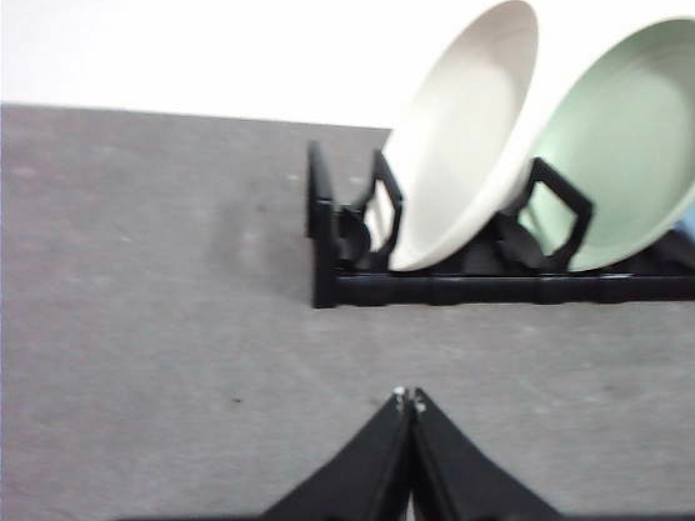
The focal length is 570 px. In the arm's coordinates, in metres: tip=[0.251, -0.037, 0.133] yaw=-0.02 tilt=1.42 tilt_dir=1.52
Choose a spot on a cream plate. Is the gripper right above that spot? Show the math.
Cream plate: pixel (465, 131)
Going straight down, the gripper lands: below the picture
Offset right in the picture: about 0.045 m
Offset up in the picture: about 0.321 m
Picture right, in the arm's axes = (cos(yaw), sin(yaw)) = (cos(-0.02), sin(-0.02)) = (1.000, -0.020)
Picture up, in the arm's axes = (-sin(yaw), cos(yaw)) = (0.020, 1.000)
Move = offset right * picture right + offset up * picture up = 0.045 * (1.000, -0.020) + 0.321 * (0.020, 1.000) = (0.051, 0.320) m
Target = tip + move = (0.251, -0.037) + (0.051, 0.320) = (0.302, 0.283) m
Distance to move = sqrt(0.051^2 + 0.320^2) = 0.324 m
Lined up (within 0.02 m)? 0.324 >= 0.02, so no
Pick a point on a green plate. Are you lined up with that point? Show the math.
Green plate: pixel (638, 131)
Going straight down, the gripper lands: below the picture
Offset right in the picture: about 0.178 m
Offset up in the picture: about 0.341 m
Picture right, in the arm's axes = (cos(yaw), sin(yaw)) = (cos(-0.02), sin(-0.02)) = (1.000, -0.020)
Picture up, in the arm's axes = (-sin(yaw), cos(yaw)) = (0.020, 1.000)
Move = offset right * picture right + offset up * picture up = 0.178 * (1.000, -0.020) + 0.341 * (0.020, 1.000) = (0.185, 0.337) m
Target = tip + move = (0.251, -0.037) + (0.185, 0.337) = (0.436, 0.300) m
Distance to move = sqrt(0.185^2 + 0.337^2) = 0.384 m
Lined up (within 0.02 m)? 0.384 >= 0.02, so no
